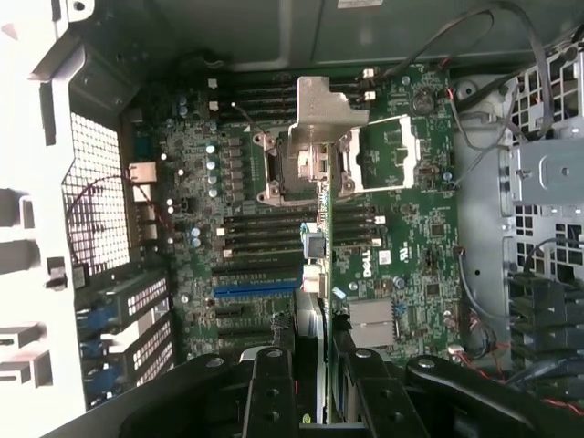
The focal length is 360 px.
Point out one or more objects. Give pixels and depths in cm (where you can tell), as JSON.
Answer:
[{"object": "card", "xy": [315, 245]}, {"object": "CPU socket", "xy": [364, 160], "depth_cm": 34.6}]

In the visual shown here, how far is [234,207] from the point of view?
1.134ft

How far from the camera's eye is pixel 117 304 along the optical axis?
0.241 meters

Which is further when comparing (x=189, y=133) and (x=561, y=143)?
(x=189, y=133)

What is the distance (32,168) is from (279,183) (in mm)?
197

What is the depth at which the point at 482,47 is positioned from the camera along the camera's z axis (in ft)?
1.049

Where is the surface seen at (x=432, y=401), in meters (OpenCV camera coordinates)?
(0.038, 0.048, 0.095)

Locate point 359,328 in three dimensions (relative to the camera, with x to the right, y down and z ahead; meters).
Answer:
(0.067, 0.102, 0.347)

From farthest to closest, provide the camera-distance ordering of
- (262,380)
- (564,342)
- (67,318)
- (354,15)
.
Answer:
(564,342)
(354,15)
(67,318)
(262,380)

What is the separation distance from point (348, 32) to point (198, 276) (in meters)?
0.252

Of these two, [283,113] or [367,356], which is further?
[283,113]

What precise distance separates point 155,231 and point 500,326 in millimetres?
353

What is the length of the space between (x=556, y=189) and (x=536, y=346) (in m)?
0.125

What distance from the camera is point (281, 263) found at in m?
0.345

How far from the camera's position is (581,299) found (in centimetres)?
28.4

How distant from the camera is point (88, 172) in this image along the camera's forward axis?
25.5 cm

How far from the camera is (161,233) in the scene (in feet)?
1.114

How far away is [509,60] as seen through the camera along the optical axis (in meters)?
0.348
